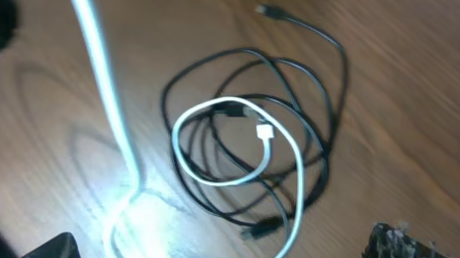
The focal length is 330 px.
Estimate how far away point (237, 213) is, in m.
0.358
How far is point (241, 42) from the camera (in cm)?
36.7
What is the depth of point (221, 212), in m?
0.362
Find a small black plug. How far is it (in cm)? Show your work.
Location: (268, 225)
Opposite edges: (244, 238), (282, 219)
Span in the image = √((282 - 244)² + (238 - 219)²) = 42 px
True span ≈ 4.5 cm
Distance from the camera = focal length × true span / span in the image = 330 × 4.5 / 42 = 35.4 cm
